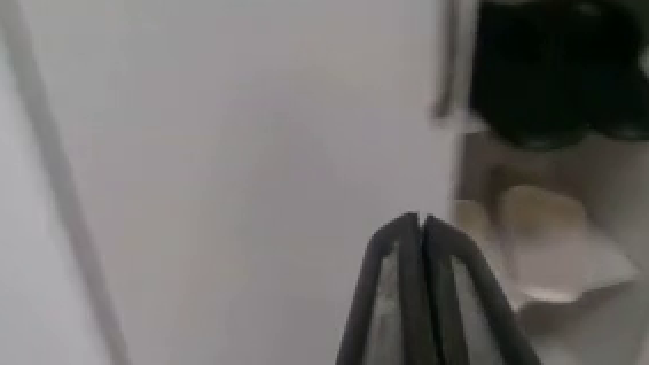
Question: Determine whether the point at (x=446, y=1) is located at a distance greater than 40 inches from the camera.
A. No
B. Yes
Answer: A

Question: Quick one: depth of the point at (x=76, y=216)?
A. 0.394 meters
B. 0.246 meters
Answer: A

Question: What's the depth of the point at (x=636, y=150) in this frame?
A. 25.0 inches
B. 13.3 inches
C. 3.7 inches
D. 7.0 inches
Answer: A

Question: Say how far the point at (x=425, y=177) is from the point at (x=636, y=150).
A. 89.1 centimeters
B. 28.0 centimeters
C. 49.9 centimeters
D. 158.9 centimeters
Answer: B

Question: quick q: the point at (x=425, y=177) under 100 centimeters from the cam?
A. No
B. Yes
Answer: B

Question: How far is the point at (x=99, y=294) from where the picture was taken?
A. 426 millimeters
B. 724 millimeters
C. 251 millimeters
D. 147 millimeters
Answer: A

